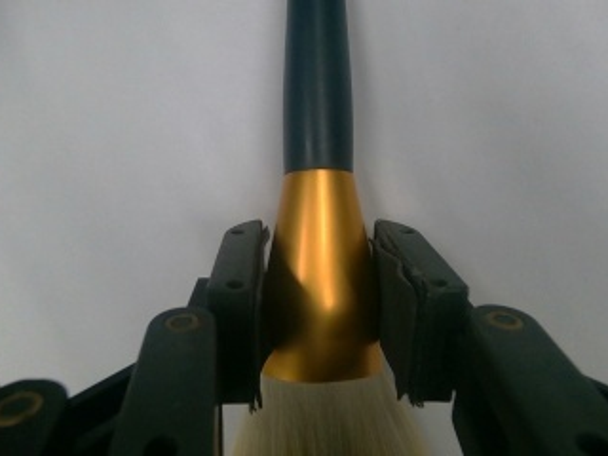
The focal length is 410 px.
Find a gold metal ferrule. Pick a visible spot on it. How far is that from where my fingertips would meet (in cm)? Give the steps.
Where the fingertips would meet: at (317, 251), depth ≈ 11.2 cm
Gold metal ferrule: at (320, 293), depth ≈ 8.3 cm
Ahead = object depth - fingertip depth = 8.3 - 11.2 = -2.9 cm
Right of the fingertips ≈ -0.2 cm
Down from the fingertips ≈ 0.7 cm
Straight-line distance = √(ahead² + right² + down²) = √((-2.9)² + (-0.2)² + 0.7²) = 3.0 cm
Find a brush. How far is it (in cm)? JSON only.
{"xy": [333, 413], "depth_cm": 8.2}
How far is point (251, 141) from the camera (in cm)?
11.7
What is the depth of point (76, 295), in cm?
12.6
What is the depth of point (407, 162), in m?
0.112
